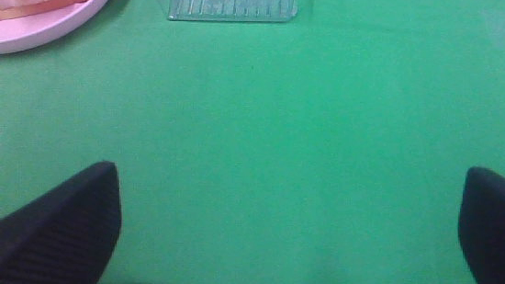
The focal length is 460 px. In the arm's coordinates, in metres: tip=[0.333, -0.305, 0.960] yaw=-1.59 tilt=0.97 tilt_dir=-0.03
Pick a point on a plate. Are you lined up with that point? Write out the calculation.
Plate: at (25, 32)
Going straight down, the gripper lands: below the image
Error right in the image ≈ -0.228 m
Error up in the image ≈ 0.229 m
Image right, in the arm's axes = (cos(yaw), sin(yaw)) = (cos(-1.59), sin(-1.59)) = (-0.019, -1.000)
Image up, in the arm's axes = (-sin(yaw), cos(yaw)) = (1.000, -0.019)
Move = error right × image right + error up × image up = -0.228 × (-0.019, -1.000) + 0.229 × (1.000, -0.019) = (0.233, 0.224) m
Target = tip + move = (0.333, -0.305) + (0.233, 0.224) = (0.566, -0.081) m
Distance to move = √(0.233² + 0.224²) = 0.323 m
Lined up (within 0.02 m)? 0.323 ≥ 0.02, so no
